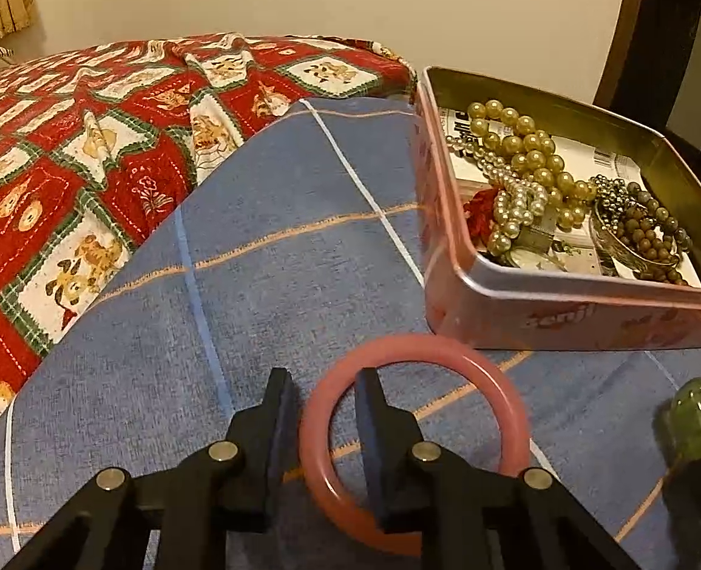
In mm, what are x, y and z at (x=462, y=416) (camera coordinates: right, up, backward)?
(39, -45, -120)

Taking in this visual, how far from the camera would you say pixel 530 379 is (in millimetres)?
131

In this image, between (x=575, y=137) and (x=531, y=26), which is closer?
(x=575, y=137)

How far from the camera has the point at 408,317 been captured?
143 millimetres

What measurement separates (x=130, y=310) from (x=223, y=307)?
39 millimetres

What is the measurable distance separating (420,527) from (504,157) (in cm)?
18.7

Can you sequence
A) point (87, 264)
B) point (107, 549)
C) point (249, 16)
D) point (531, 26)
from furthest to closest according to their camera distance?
1. point (249, 16)
2. point (531, 26)
3. point (87, 264)
4. point (107, 549)

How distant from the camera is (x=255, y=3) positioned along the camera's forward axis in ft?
3.693

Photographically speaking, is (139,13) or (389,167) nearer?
(389,167)

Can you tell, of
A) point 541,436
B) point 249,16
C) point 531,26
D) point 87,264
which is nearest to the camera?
point 541,436

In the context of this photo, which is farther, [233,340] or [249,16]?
[249,16]

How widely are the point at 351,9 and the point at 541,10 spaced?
0.649 m

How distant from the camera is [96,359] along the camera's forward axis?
0.376 feet

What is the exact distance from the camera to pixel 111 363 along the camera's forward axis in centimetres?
11.5

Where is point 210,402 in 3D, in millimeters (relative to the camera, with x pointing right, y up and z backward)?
(-46, -39, -113)

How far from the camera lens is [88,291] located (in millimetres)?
148

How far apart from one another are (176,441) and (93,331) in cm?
5.9

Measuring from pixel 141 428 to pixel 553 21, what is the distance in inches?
52.48

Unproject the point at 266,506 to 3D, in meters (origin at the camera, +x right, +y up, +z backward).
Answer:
(-0.016, -0.046, -0.066)

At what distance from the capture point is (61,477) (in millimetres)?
84

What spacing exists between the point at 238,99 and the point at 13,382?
0.248m

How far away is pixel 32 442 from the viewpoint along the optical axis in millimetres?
88

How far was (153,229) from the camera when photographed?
0.176 metres
